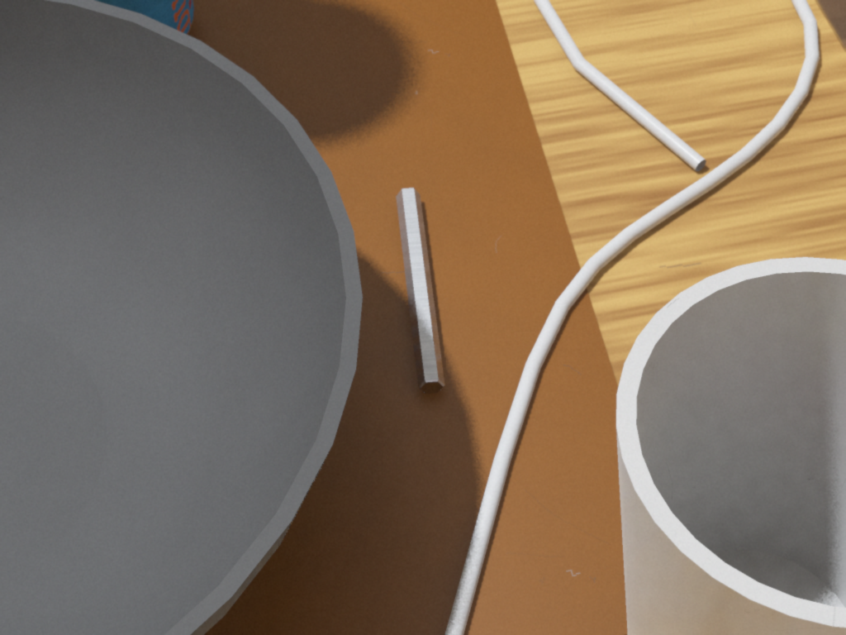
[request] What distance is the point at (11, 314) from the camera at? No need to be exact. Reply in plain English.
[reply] It's roughly 33 cm from the lens.
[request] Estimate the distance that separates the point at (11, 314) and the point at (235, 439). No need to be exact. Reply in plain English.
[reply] Just about 7 cm.
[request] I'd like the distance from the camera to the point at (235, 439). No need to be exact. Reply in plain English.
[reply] It's 29 cm away.
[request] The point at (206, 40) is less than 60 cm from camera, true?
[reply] yes
